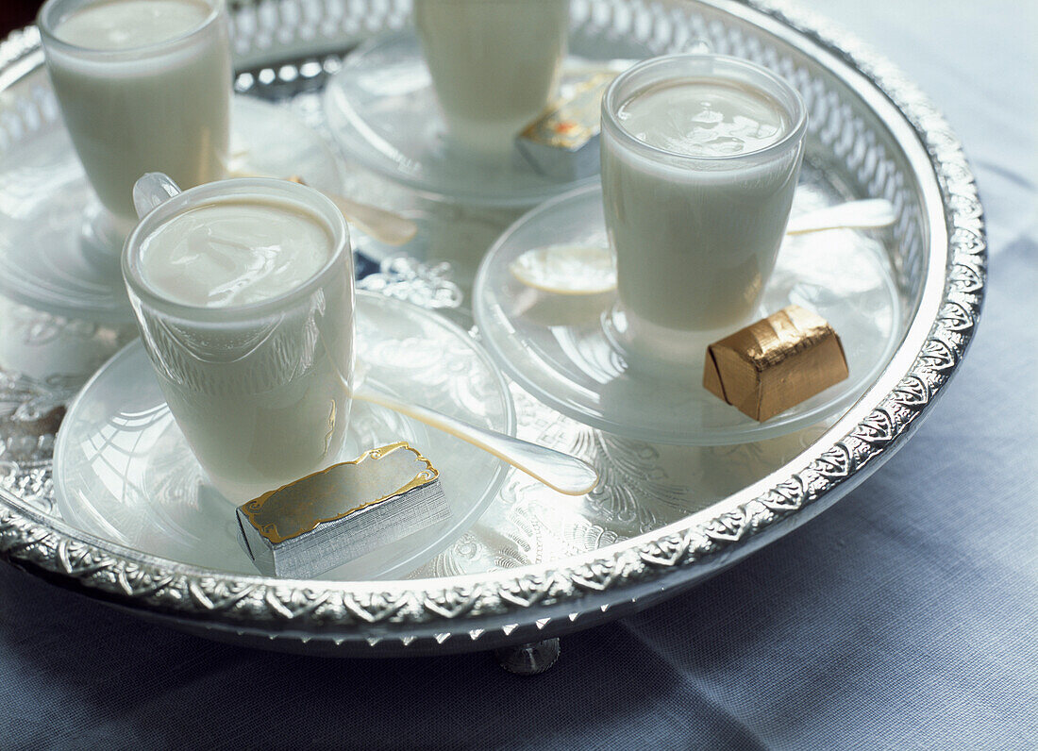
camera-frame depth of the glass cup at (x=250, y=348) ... 35.8 cm
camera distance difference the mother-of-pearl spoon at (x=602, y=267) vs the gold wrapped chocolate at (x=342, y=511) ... 9.5 cm
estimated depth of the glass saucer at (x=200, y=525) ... 39.3 cm
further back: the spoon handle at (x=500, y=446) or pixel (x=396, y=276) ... Pixel (x=396, y=276)
